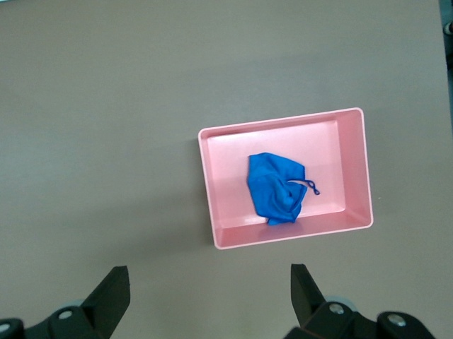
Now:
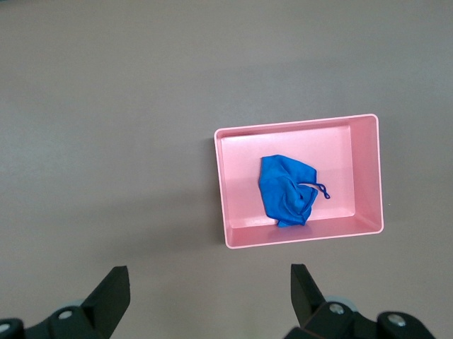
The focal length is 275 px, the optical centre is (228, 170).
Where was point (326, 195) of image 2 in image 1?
[316, 191]
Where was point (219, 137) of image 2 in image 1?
[204, 137]
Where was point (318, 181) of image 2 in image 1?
[306, 178]
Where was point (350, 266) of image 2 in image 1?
[343, 261]
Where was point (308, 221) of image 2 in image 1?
[299, 218]
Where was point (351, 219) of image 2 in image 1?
[341, 215]
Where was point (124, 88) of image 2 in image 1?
[107, 91]
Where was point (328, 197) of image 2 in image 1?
[318, 193]
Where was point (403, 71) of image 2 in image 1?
[388, 64]
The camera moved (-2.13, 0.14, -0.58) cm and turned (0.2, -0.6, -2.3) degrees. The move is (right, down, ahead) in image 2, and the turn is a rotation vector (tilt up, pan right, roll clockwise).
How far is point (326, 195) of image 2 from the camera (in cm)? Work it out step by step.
Match in image 1: (316, 191)
Lens distortion: small
With the camera's turn undone = (316, 191) rotated by (-0.2, 0.6, 2.3) degrees = (318, 196)
Disparity in x = 318 − 326 = -8 px, too small to triangulate
Estimated depth ≈ 63.1 cm
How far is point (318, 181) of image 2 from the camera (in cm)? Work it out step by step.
Match in image 1: (306, 178)
Lens distortion: small
With the camera's turn undone = (306, 178) rotated by (-0.2, 0.6, 2.3) degrees = (309, 182)
Disparity in x = 309 − 318 = -9 px, too small to triangulate
Estimated depth ≈ 63.4 cm
